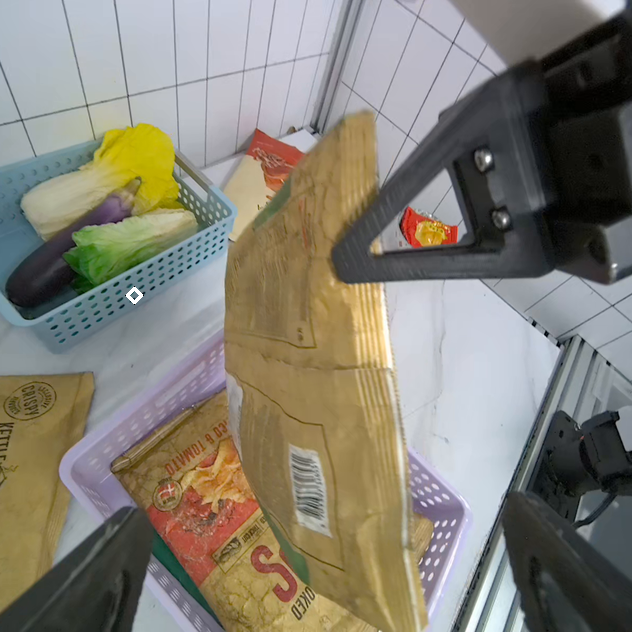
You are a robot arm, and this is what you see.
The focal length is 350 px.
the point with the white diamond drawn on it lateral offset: Left 22 cm
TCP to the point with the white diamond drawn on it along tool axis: 36 cm
